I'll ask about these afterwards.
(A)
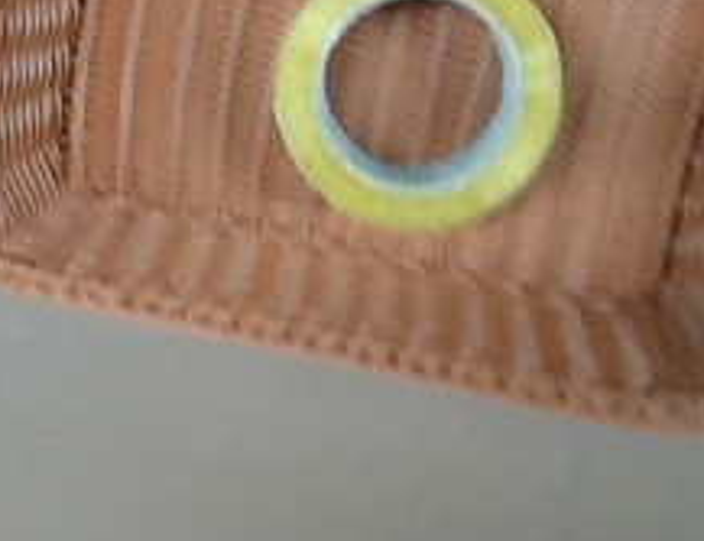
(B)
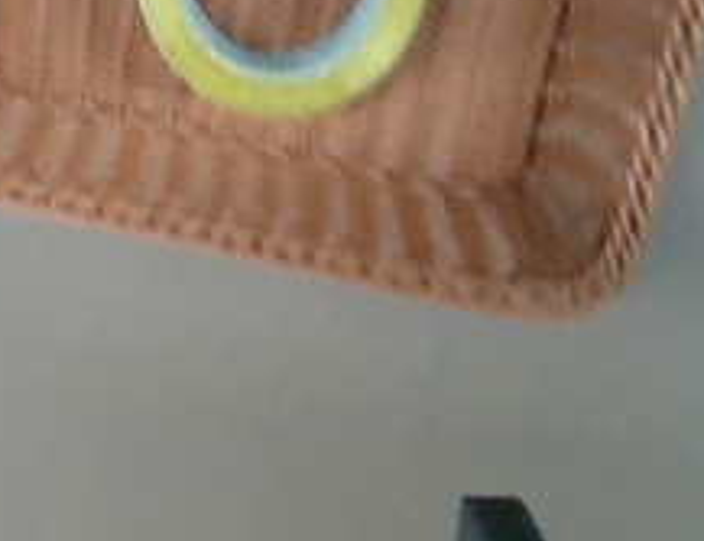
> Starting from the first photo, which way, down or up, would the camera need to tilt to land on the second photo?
down
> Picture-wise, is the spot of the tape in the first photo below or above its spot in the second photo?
below
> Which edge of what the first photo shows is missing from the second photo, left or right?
left
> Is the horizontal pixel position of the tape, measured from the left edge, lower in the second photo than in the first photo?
yes
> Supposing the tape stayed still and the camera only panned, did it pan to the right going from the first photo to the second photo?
yes
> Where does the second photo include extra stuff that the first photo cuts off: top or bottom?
bottom
